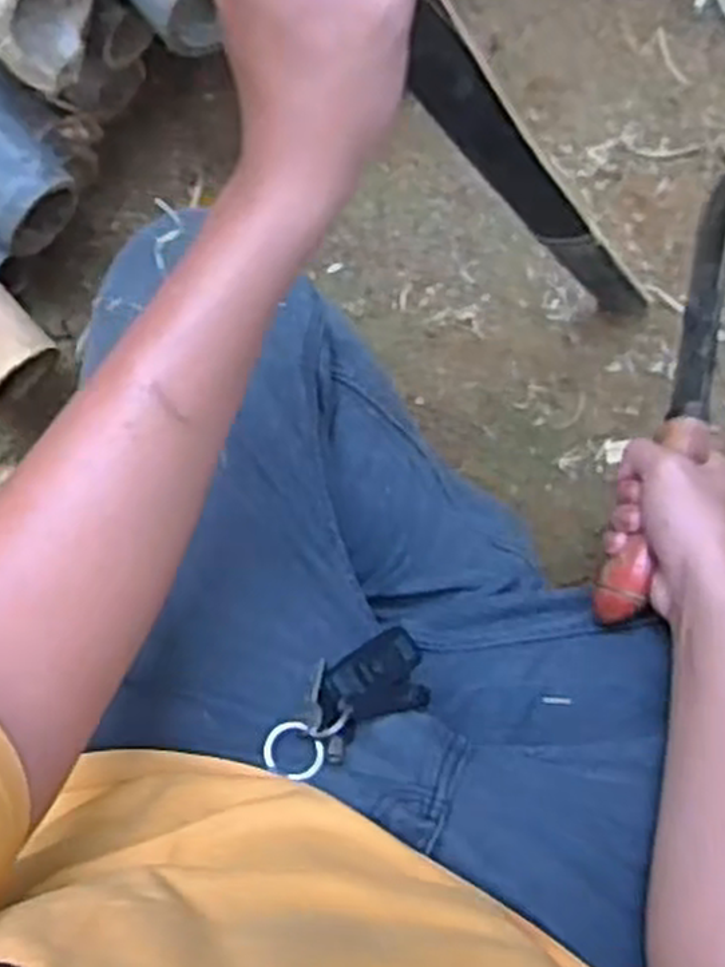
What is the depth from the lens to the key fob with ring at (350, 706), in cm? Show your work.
Edge pixels: (262, 760), (421, 657)
Real span across the view ≈ 10.7 cm
Span in the image = √((421 − 262)² + (760 − 657)²) = 189 px
Focal length ≈ 1010 px
Distance from the camera = focal length × real span ÷ span in the image = 1010 × 10.7 ÷ 189 = 57.2 cm
